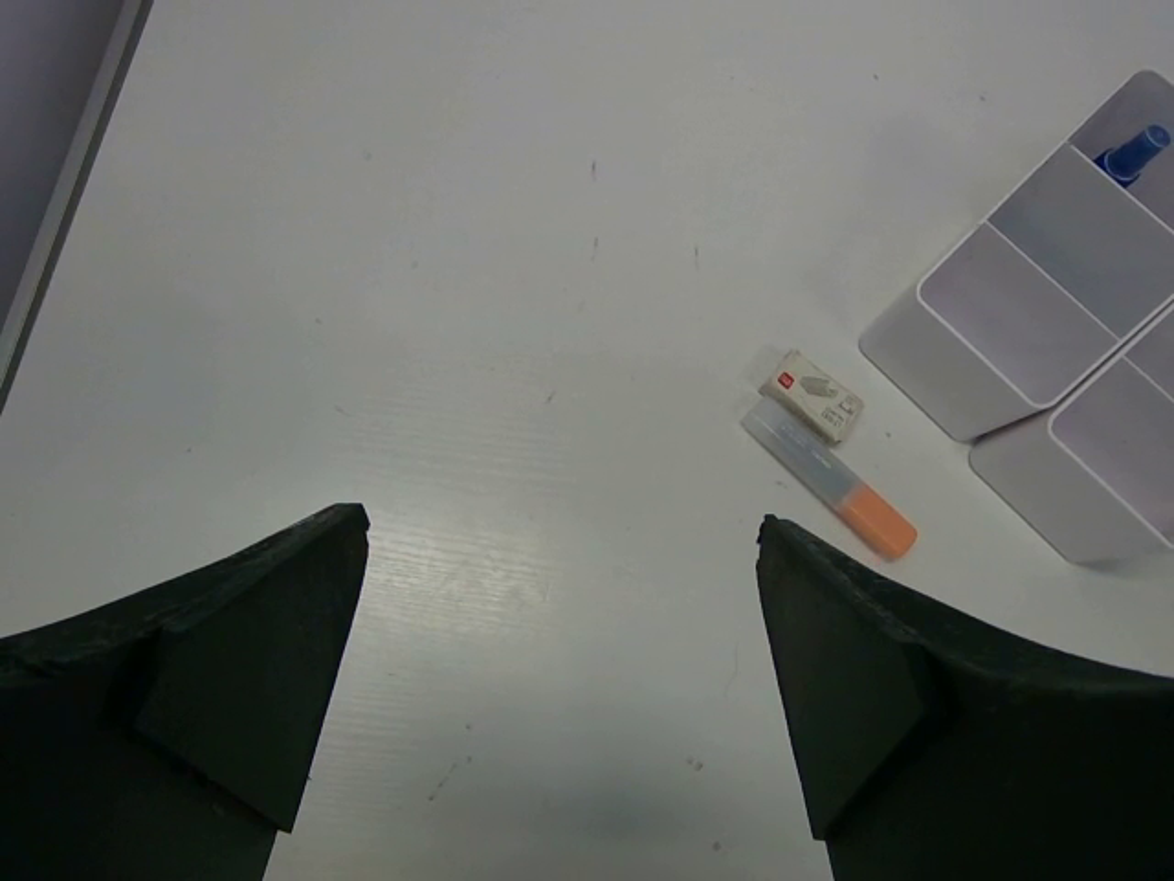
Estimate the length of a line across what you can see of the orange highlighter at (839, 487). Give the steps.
Real size ≈ 11.6 cm
Opposite edges: (754, 408), (907, 550)
Size in the image = sqrt((907 - 754)^2 + (550 - 408)^2) = 209 px
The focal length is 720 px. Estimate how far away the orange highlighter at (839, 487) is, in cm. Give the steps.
Depth = focal length * real size / size in the image = 720 * 11.6 / 209 = 40.0 cm
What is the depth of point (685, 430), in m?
0.42
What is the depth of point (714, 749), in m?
0.37
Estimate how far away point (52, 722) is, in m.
0.06
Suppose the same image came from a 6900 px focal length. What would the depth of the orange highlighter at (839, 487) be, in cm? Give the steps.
Depth = focal length * real size / size in the image = 6900 * 11.6 / 209 = 383.0 cm
